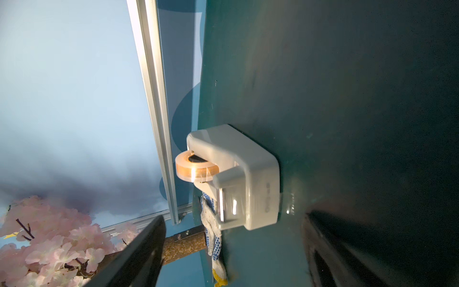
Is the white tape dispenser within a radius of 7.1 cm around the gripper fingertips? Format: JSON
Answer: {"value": true}
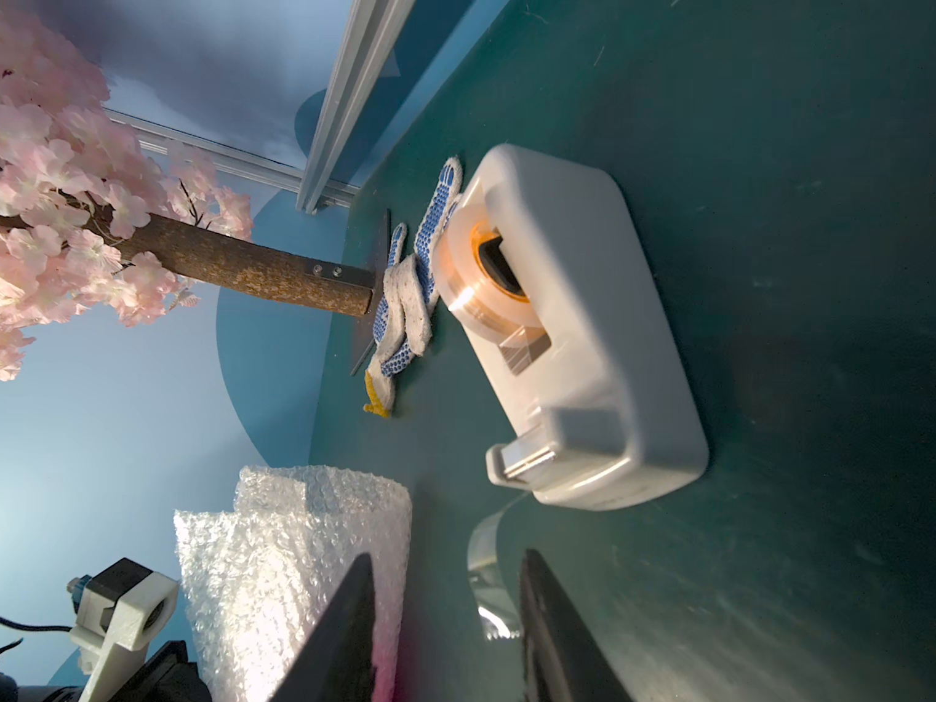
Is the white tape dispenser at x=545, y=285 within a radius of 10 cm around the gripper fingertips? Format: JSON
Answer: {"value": true}
